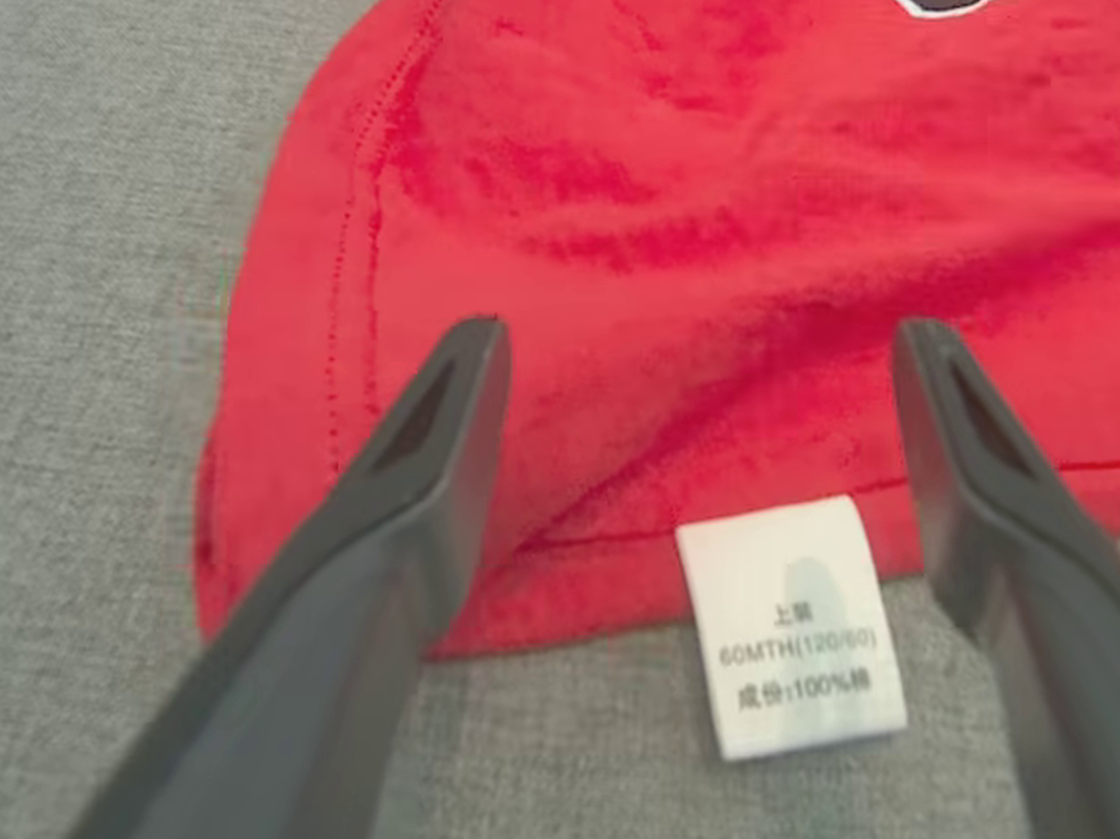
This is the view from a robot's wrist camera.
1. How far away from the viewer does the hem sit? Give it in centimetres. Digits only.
13.2
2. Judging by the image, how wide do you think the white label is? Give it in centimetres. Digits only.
2.5
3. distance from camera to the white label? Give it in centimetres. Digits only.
12.6
